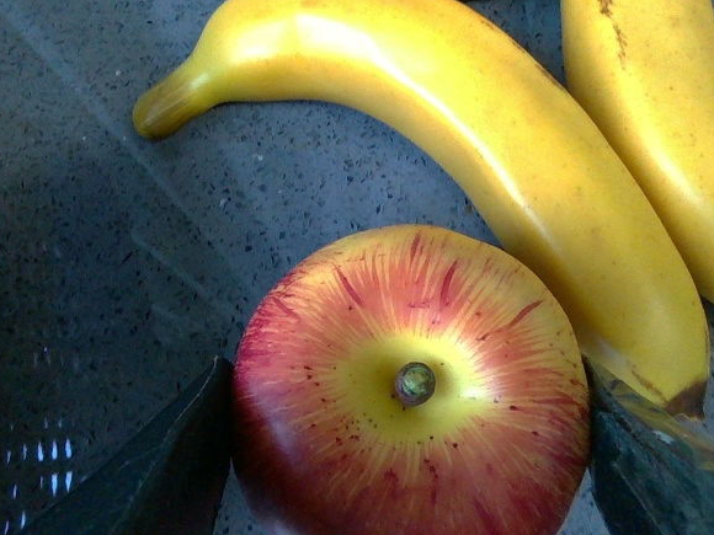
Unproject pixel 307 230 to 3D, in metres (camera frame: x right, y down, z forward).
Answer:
(-0.016, -0.012, 0.159)

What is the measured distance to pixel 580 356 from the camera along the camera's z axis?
0.293ft

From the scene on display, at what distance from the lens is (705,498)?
6.3cm

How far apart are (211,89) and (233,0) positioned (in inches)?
1.09

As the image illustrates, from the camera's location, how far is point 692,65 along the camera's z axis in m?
0.131

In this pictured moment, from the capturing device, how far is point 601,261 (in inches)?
4.67

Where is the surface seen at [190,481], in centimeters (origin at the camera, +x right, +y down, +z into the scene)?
(-2.3, 3.0, 6.8)

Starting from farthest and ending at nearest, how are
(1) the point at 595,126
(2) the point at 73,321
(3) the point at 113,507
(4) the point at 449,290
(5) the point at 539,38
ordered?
(5) the point at 539,38
(2) the point at 73,321
(1) the point at 595,126
(4) the point at 449,290
(3) the point at 113,507

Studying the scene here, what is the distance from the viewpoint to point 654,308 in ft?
0.382

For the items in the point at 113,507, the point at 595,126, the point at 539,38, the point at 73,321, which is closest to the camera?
the point at 113,507

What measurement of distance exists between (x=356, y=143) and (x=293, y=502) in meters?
0.122

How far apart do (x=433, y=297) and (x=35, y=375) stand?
13.3 cm

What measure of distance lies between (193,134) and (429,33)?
0.087m

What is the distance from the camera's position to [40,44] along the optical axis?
18.8cm

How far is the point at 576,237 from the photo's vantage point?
120 millimetres

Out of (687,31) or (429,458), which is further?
(687,31)

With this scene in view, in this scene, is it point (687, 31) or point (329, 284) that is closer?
point (329, 284)

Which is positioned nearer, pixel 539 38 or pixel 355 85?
pixel 355 85

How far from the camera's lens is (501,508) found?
0.074 meters

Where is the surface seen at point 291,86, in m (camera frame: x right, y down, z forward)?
(-0.021, -0.058, 0.158)

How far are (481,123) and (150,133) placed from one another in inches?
4.36

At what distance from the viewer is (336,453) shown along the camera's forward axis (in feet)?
0.253

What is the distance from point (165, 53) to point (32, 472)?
5.85 inches
